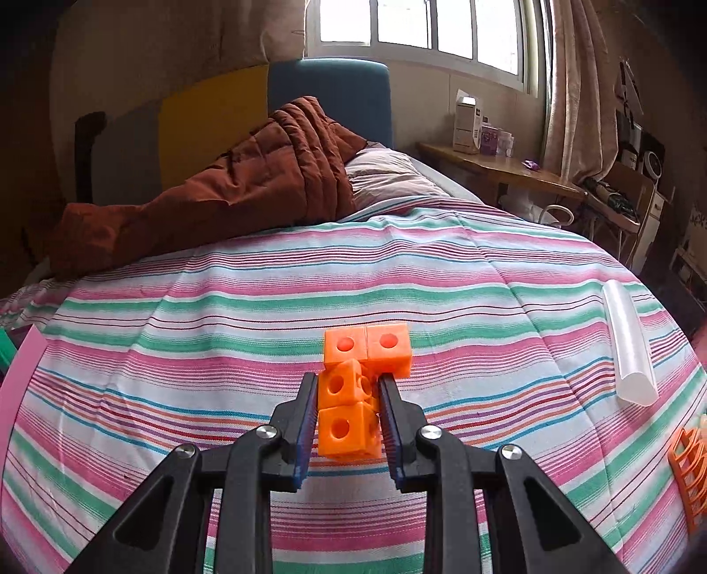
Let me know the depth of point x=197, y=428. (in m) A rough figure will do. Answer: 0.13 m or so.
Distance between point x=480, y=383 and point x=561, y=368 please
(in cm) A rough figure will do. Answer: Roughly 8 cm in a straight line.
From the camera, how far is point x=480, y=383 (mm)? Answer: Around 151 mm.
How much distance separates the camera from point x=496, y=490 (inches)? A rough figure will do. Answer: Depth: 2 in.
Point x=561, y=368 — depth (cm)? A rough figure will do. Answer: Close to 15 cm.
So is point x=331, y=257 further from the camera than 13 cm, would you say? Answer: yes
